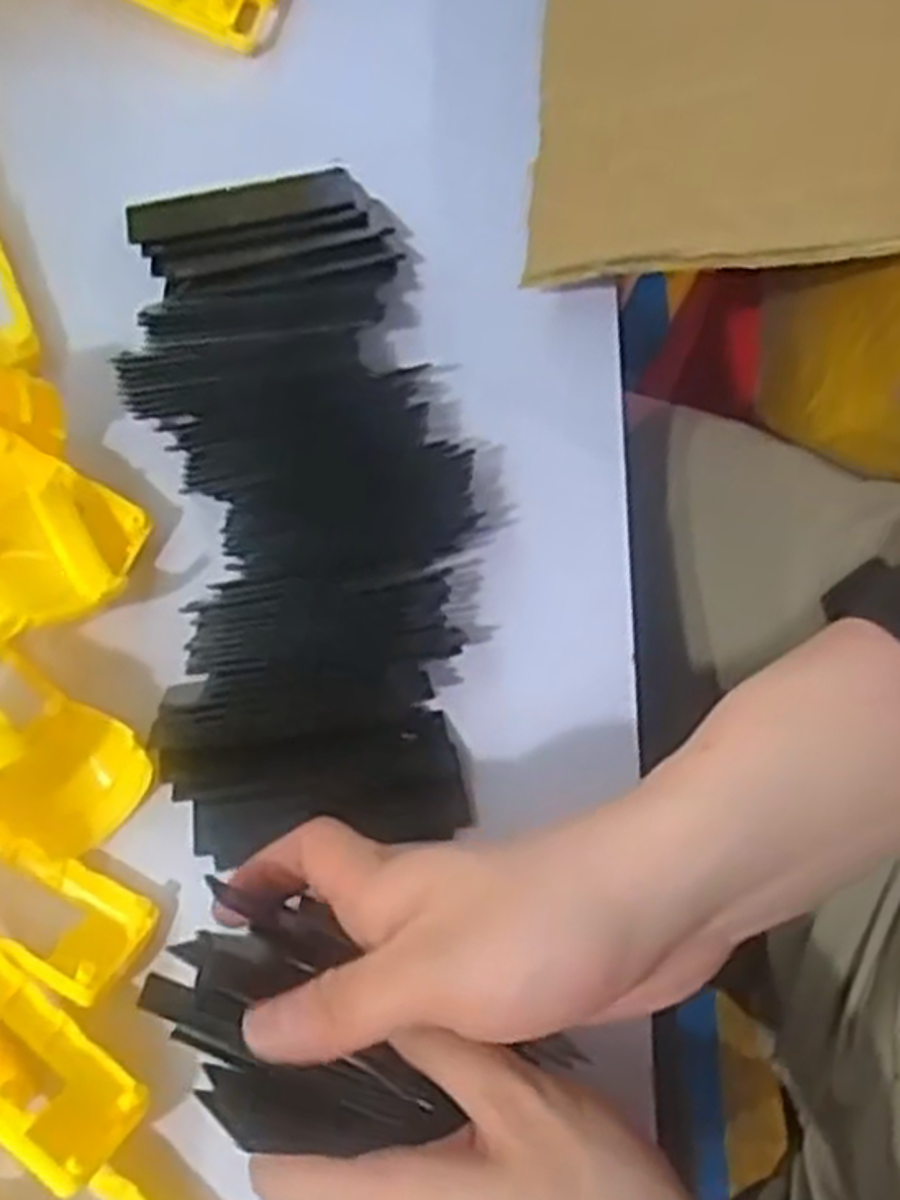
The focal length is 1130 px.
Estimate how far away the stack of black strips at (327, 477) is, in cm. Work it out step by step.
Endpoints: (318, 170), (384, 844)
Actual size ≈ 25.3 cm
Apparent size = sqrt((384 - 318)^2 + (844 - 170)^2) = 677 px
Distance = focal length * actual size / apparent size = 1130 * 25.3 / 677 = 42.2 cm
